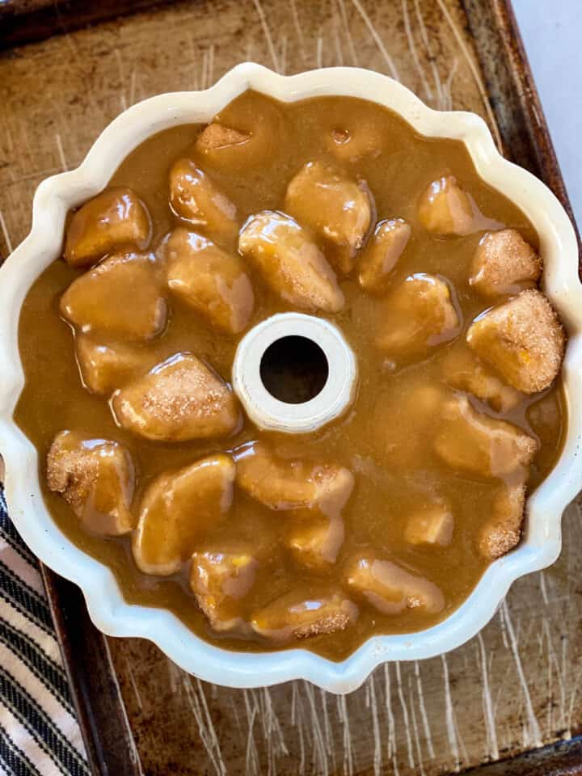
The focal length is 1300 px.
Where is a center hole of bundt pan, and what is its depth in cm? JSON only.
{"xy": [294, 369], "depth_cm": 57.1}
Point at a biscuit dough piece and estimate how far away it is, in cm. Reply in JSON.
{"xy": [177, 402], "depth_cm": 52.5}
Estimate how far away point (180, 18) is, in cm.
58.7
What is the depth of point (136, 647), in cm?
57.7
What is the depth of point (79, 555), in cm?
52.9
